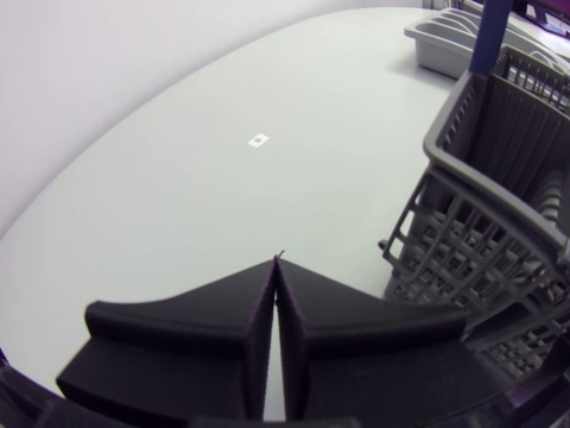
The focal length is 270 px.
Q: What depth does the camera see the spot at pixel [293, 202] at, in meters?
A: 0.212
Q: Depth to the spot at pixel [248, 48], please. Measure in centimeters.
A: 44.5
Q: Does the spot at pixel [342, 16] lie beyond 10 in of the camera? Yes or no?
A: Yes.
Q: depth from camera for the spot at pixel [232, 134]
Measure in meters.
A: 0.279
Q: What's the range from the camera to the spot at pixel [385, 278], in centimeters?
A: 16.3
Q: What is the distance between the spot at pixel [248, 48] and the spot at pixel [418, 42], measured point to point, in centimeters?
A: 31.7
